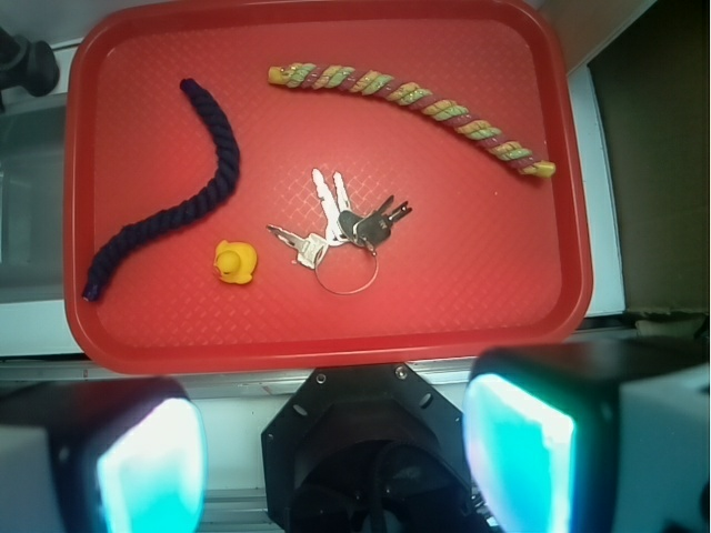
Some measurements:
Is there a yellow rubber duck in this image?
yes
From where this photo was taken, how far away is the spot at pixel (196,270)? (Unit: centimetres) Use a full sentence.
The camera depth at the spot at pixel (196,270) is 27.6 centimeters.
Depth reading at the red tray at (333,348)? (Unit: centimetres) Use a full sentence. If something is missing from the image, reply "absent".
The red tray at (333,348) lies at roughly 26.8 centimeters from the camera.
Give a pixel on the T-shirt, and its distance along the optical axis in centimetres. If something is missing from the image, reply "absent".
absent
